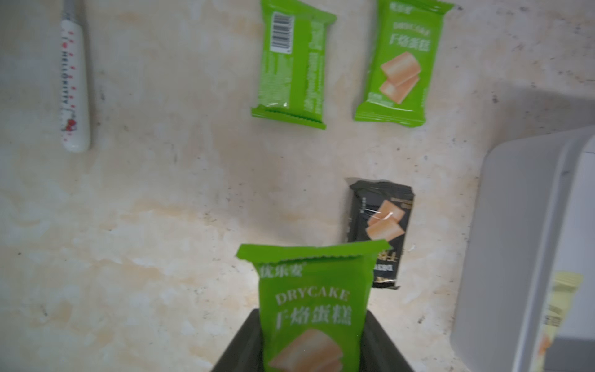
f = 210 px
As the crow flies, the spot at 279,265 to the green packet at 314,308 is 1.7 cm.
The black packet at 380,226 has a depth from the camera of 16.0 cm.
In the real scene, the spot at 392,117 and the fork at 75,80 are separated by 22.8 cm, point to point.
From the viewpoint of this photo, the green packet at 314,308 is 6.7 cm away.
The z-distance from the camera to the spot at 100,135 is 15.5 cm.
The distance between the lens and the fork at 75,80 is 14.4 cm.
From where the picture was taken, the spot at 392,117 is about 15.9 cm away.
